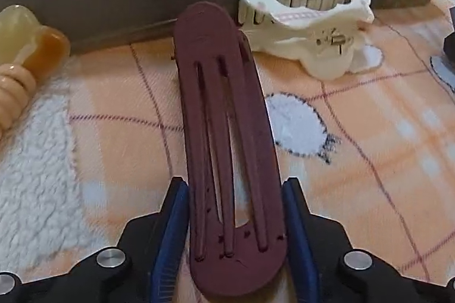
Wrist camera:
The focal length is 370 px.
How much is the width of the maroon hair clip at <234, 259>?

2.9 centimetres

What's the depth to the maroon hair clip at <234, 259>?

9.9 centimetres

